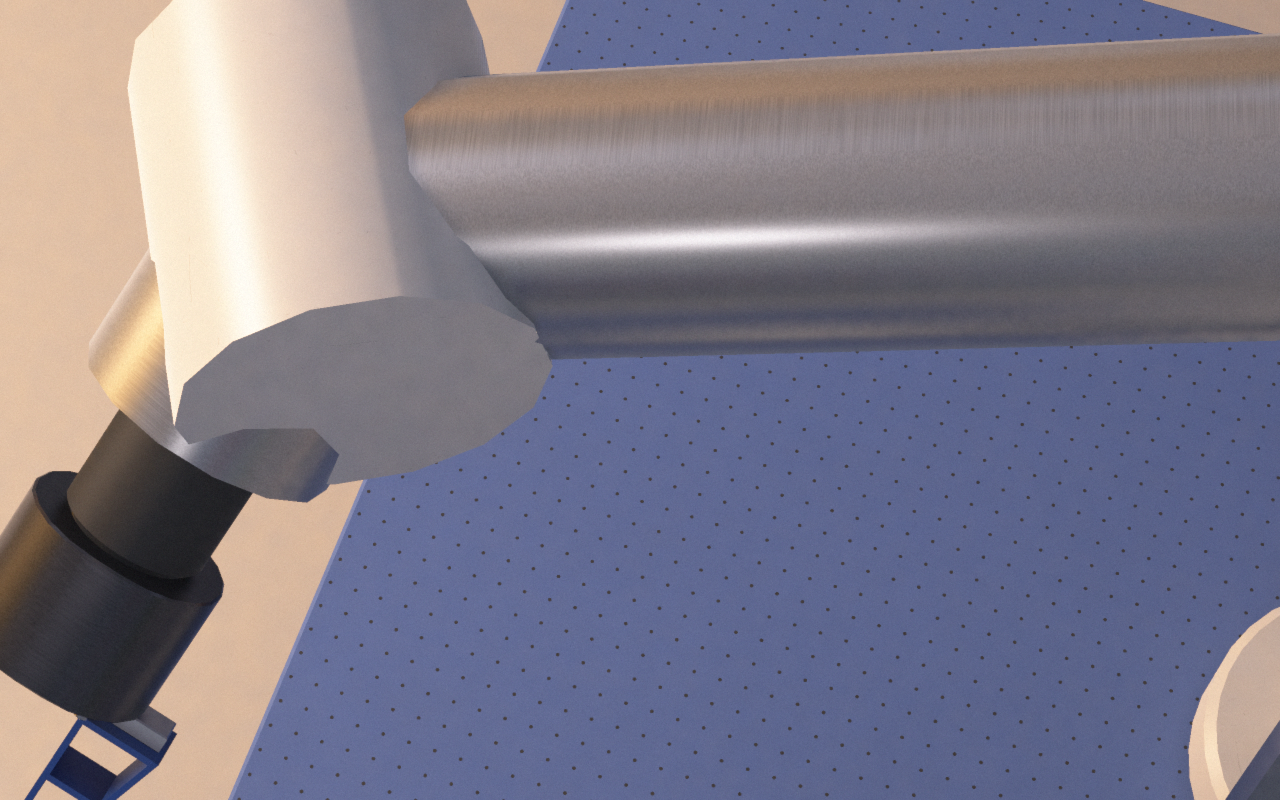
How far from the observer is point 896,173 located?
67.4 centimetres

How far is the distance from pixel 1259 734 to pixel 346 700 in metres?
0.356

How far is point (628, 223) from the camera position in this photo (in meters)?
0.691

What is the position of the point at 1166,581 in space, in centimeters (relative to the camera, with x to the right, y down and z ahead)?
(21.6, 7.4, 107.8)

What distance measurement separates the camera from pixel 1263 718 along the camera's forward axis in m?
1.014

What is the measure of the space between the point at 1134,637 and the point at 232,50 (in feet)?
1.652

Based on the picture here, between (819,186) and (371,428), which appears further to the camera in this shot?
(371,428)

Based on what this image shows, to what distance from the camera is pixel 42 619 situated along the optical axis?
75.9 centimetres

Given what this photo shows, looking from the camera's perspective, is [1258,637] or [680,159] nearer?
[680,159]

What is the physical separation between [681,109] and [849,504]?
0.419 m

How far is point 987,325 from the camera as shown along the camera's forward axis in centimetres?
68.9

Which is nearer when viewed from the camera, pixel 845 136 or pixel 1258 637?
pixel 845 136

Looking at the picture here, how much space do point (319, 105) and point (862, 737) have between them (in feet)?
1.420

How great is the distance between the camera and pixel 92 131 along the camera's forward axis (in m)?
2.062

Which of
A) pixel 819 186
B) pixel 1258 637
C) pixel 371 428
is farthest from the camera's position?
pixel 1258 637

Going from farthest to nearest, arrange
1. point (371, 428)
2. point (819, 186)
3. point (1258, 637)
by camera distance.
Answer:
point (1258, 637), point (371, 428), point (819, 186)

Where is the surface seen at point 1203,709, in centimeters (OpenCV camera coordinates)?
(22.0, 12.1, 102.5)

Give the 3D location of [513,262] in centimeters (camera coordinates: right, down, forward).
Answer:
(-3.4, -3.7, 70.1)

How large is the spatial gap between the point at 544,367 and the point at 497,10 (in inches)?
56.36

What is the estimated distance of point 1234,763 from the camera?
3.296 feet

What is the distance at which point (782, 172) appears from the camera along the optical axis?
681 millimetres

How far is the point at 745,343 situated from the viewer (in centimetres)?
71.2

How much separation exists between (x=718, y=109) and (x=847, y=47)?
51.7 centimetres
